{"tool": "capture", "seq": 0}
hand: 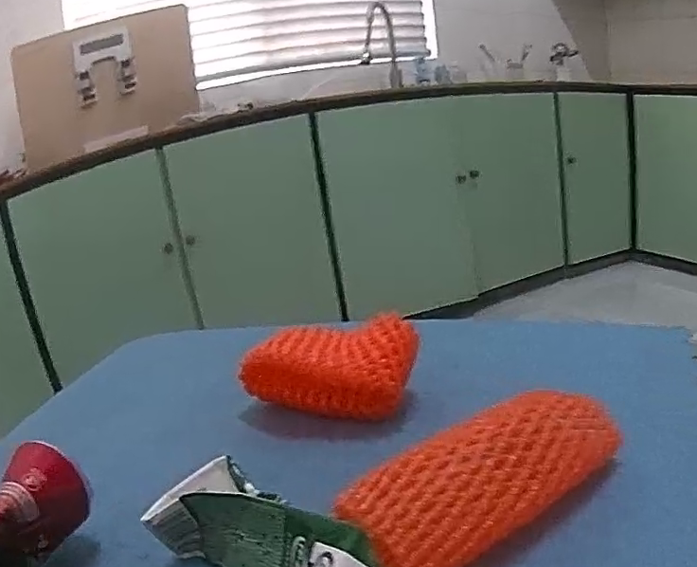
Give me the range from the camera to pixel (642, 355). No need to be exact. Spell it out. thirty-five centimetres
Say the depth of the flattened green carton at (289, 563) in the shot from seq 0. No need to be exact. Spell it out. nineteen centimetres
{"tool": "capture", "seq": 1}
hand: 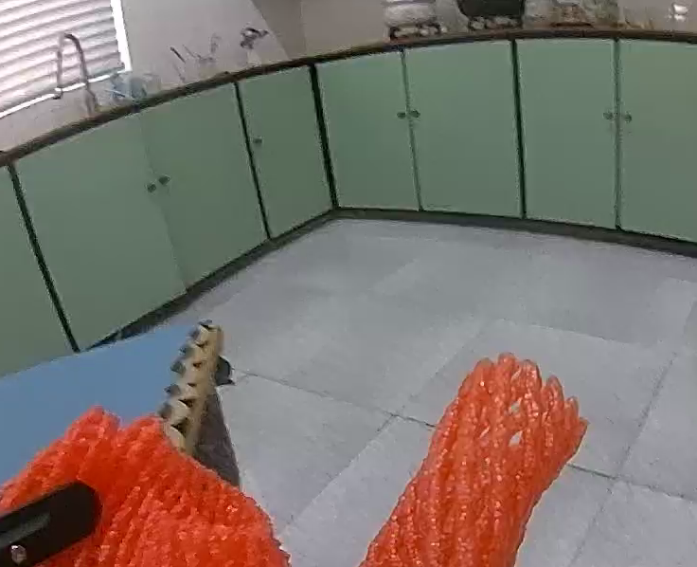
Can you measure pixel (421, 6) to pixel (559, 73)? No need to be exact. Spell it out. eighty centimetres
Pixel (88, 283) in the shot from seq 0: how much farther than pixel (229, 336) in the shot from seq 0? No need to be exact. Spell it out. ninety centimetres
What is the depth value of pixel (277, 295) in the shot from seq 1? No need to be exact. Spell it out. two hundred four centimetres
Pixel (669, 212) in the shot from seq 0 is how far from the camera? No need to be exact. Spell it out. two hundred twelve centimetres
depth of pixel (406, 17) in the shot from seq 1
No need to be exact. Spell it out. two hundred thirty-five centimetres
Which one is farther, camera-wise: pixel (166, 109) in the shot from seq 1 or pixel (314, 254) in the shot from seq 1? pixel (314, 254) in the shot from seq 1
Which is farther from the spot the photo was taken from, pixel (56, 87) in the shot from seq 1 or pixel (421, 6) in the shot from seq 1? pixel (421, 6) in the shot from seq 1
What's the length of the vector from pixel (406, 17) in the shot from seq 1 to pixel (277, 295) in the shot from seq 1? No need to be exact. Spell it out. one hundred thirty-three centimetres
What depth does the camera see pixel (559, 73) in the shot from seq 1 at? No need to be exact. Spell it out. one hundred eighty-three centimetres
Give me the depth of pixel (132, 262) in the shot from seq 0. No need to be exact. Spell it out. one hundred fifty centimetres
